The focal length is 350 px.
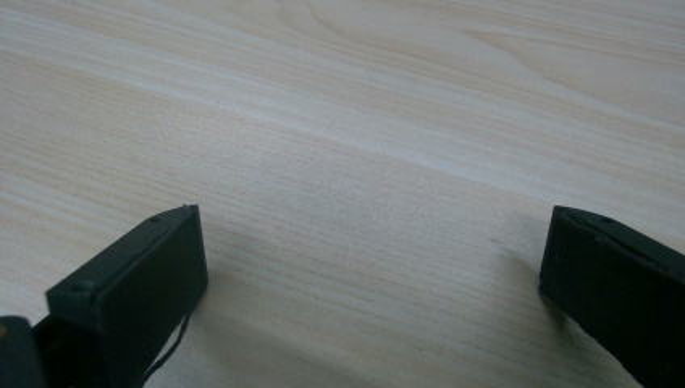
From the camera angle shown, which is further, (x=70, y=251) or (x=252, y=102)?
(x=252, y=102)

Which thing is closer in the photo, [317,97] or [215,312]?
[215,312]

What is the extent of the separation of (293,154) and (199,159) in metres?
0.031

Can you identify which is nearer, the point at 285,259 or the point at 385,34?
the point at 285,259

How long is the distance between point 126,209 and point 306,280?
6.1cm

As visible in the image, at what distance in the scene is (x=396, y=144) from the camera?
0.119 metres

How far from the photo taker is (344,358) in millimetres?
89

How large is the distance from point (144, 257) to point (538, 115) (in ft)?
0.424

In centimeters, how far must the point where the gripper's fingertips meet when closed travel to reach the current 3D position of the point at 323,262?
2.3

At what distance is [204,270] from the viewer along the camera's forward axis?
3.28 inches

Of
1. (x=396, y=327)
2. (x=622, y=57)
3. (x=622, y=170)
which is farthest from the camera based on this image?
(x=622, y=57)

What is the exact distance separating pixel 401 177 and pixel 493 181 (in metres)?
0.030

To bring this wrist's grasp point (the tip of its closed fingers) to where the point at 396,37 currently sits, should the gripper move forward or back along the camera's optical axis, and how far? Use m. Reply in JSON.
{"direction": "forward", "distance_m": 0.031}

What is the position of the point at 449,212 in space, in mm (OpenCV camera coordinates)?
(33, 6, 108)

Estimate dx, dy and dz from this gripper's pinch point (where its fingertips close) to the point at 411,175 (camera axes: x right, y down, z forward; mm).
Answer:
(14, -12, 2)

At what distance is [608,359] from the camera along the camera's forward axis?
89 millimetres

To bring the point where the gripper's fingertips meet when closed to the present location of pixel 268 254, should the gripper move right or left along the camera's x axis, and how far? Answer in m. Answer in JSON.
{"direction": "left", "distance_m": 0.030}

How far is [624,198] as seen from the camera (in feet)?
0.363

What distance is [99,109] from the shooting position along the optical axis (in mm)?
126

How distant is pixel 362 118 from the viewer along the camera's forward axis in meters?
0.124

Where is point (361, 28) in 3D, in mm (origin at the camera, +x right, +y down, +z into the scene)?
(8, -69, 146)

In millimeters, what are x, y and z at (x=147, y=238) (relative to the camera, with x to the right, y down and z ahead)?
(-37, 9, 67)

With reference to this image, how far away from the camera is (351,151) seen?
118mm

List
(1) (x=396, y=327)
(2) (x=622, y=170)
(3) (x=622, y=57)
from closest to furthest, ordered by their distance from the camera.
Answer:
1. (1) (x=396, y=327)
2. (2) (x=622, y=170)
3. (3) (x=622, y=57)

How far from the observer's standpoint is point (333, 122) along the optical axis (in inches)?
4.87

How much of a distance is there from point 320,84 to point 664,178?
0.394ft

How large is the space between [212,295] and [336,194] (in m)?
0.046
